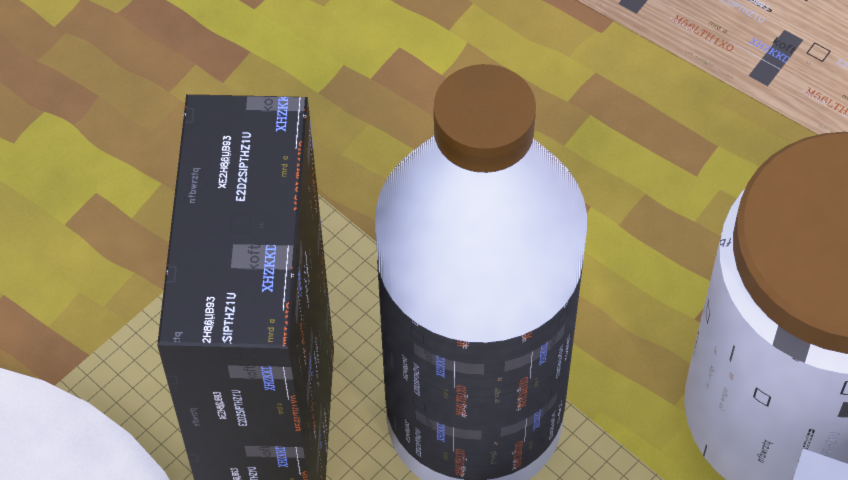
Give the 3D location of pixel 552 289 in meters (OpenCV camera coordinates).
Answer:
(0.040, 0.016, 0.612)

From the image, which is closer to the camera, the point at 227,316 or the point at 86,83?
the point at 227,316

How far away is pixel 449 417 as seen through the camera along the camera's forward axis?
0.677 meters

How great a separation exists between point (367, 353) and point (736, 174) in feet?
0.568

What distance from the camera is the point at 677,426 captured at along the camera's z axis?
2.456 ft

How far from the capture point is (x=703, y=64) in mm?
1916

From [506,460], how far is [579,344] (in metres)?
0.076

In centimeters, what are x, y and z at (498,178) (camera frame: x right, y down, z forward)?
(2.2, -1.8, 58.2)

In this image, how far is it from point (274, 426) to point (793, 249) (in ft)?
0.579

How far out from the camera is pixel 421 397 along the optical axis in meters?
0.675

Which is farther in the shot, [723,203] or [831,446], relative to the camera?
[723,203]

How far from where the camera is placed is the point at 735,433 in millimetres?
699

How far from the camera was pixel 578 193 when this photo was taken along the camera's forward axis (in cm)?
62.5

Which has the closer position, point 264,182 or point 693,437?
point 264,182

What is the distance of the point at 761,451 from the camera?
69.5 cm

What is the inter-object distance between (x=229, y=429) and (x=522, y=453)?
13.4 centimetres

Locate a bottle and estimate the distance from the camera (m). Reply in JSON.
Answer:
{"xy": [479, 286], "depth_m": 0.603}

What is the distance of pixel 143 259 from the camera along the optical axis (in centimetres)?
78.8
